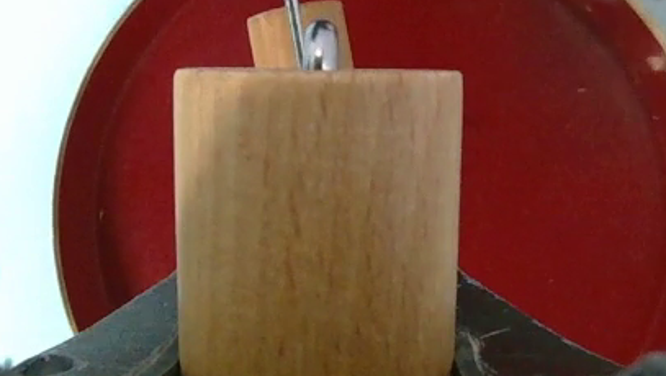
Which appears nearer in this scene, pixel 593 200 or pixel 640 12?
pixel 640 12

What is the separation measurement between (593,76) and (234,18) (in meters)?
0.176

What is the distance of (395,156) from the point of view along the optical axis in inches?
3.14

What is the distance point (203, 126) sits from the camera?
8.0cm

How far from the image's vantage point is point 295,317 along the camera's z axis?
0.080 meters

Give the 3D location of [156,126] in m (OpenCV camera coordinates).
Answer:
(-0.088, -0.031, 0.349)

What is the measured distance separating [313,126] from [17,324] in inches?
13.00

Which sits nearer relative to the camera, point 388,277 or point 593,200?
point 388,277

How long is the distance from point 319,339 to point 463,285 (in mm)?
33

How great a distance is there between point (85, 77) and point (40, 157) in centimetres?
5.5

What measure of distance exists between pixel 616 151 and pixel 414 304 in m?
0.282

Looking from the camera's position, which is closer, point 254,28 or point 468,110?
point 254,28

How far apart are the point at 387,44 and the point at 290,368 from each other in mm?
278

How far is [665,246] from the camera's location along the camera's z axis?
0.332m

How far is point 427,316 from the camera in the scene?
0.280 ft

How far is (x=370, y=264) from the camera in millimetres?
81

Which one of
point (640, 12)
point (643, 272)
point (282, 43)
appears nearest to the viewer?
point (282, 43)

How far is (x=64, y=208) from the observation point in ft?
1.097

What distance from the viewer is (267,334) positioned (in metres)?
0.081

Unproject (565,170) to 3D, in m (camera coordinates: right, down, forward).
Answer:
(0.110, -0.009, 0.337)

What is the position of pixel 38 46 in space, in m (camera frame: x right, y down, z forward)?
(-0.152, -0.073, 0.355)

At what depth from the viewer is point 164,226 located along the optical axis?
13.76 inches

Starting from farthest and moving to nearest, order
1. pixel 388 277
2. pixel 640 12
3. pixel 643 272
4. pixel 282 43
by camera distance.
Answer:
pixel 643 272
pixel 640 12
pixel 282 43
pixel 388 277
